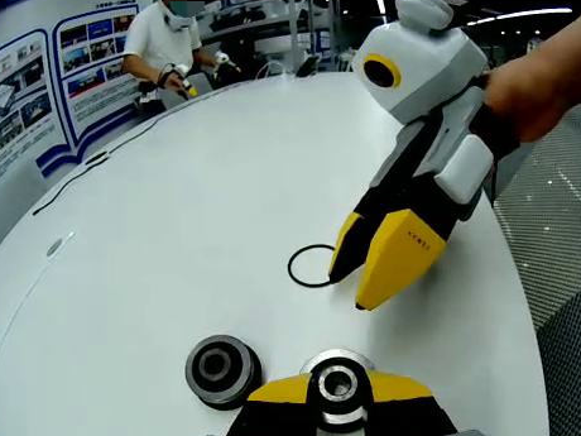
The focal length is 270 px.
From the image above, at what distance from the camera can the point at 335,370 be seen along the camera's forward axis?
11.3 centimetres

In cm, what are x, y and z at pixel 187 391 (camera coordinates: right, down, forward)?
(-6.9, 10.2, 13.1)

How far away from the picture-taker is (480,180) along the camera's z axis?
0.10 meters

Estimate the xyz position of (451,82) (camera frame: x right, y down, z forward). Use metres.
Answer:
(0.085, -0.080, 0.116)

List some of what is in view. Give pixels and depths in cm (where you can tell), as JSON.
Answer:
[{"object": "person", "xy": [166, 43]}, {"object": "loose black rubber ring", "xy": [310, 263]}, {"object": "small metal wheel", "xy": [339, 383], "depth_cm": 11.6}]

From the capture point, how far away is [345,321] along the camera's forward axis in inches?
6.17

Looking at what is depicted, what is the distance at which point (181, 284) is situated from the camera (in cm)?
20.6

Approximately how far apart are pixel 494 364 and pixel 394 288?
90 mm

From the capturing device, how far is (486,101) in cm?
12.1

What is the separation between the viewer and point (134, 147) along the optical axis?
26.19 inches

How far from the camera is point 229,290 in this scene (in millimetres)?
194

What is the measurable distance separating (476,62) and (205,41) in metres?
2.73

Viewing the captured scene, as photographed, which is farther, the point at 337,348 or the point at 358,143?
the point at 358,143

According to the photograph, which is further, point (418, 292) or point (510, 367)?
point (418, 292)

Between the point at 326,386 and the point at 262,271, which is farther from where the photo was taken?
the point at 262,271

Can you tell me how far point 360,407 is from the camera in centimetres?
9.7

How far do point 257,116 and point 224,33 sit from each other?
2.05 m

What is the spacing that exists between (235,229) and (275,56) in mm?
2511
